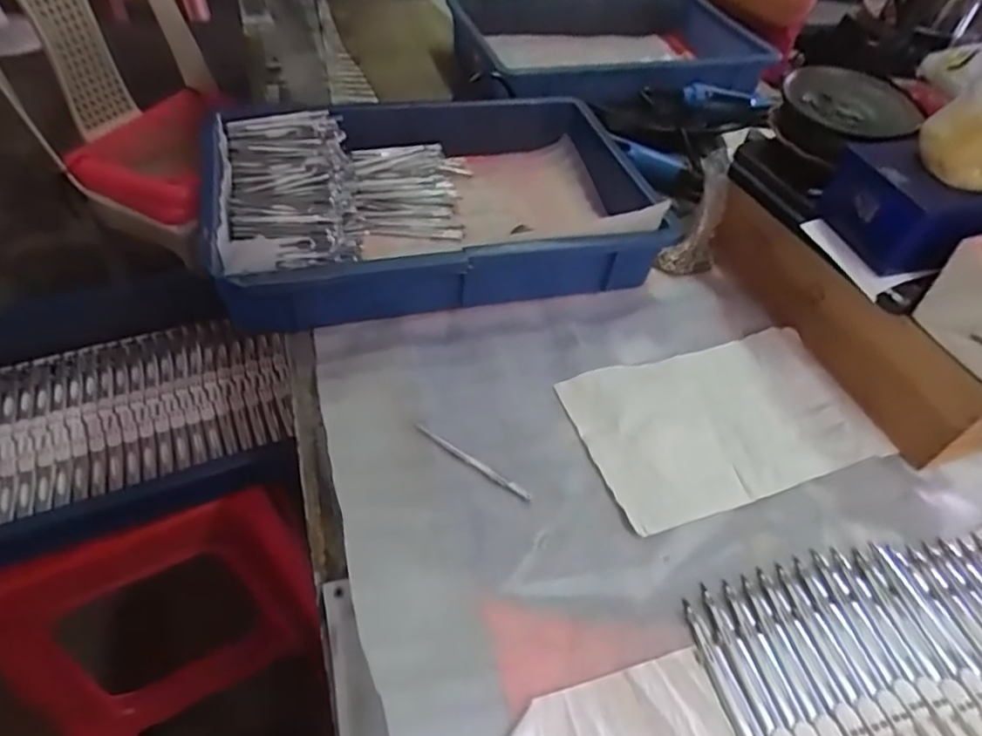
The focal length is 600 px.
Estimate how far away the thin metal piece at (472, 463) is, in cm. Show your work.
Endpoints: (415, 427), (531, 499)
Real size ~ 10.5 cm
Size in pixels = sqrt((531 - 415)**2 + (499 - 427)**2) = 137 px
Depth = focal length * real size / size in pixels = 600 * 10.5 / 137 = 46.0 cm
